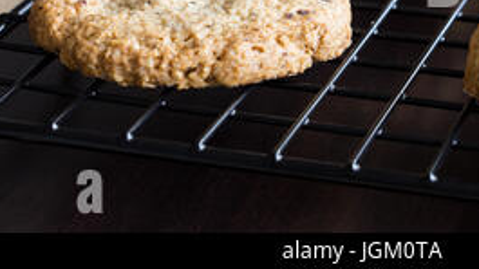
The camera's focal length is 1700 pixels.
Is the camera more than 0.2 m away from the homemade biscuit at (x=192, y=15)?
yes
Estimate depth: the spot at (x=40, y=132).
0.333 m
What's the camera's distance to the spot at (x=129, y=27)?
0.355 m
What depth would a depth sensor at the camera report for the spot at (x=223, y=26)?
0.356 m
